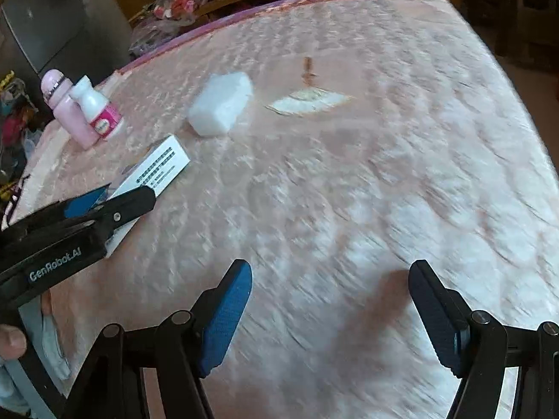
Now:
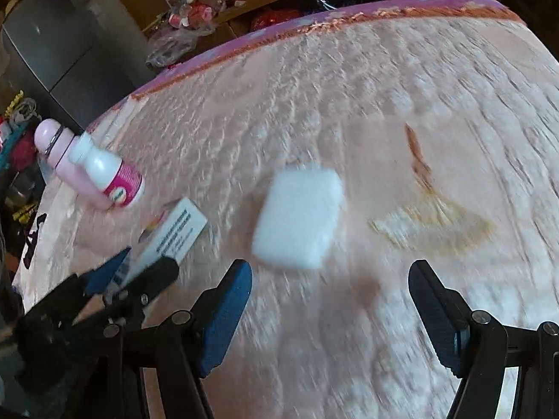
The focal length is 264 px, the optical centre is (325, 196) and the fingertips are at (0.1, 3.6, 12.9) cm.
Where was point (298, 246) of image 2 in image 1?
[210, 105]
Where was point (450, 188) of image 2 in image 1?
[325, 82]
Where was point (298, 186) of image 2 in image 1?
[219, 81]
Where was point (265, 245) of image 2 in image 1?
[193, 109]
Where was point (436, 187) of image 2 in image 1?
[315, 83]
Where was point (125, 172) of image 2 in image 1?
[111, 108]
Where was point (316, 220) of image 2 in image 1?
[225, 94]
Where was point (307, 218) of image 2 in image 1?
[221, 93]
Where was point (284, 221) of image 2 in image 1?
[206, 96]
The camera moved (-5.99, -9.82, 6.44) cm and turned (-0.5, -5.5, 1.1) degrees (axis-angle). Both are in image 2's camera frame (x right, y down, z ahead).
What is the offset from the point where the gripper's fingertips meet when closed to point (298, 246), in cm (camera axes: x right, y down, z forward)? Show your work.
Same point in image 1: (210, 105)
Lens distortion: too large to triangulate
Estimated depth ≈ 13.2 cm
Right of the camera = (x - centre x) · depth / focal length = (298 - 325) · 13.2 / 264 = -1.3 cm
Down from the camera = (y - centre y) · depth / focal length = (246 - 196) · 13.2 / 264 = 2.5 cm
From the fingertips = (right, down, depth) - fingertips = (-1.3, 2.5, 13.2) - (0.1, 3.6, 12.9) = (-1.4, -1.1, 0.3) cm
Would closing now pinch that exact spot? maybe
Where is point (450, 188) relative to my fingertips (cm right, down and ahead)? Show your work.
Same point in image 1: (325, 82)
Lens distortion: too large to triangulate
Estimated depth ≈ 15.3 cm
Right of the camera ≈ 7.9 cm
Down from the camera ≈ -0.5 cm
From the fingertips = (right, down, depth) - fingertips = (7.9, -0.5, 15.3) - (0.1, 3.6, 12.9) = (7.8, -4.1, 2.4) cm
Would closing now pinch that exact spot? no
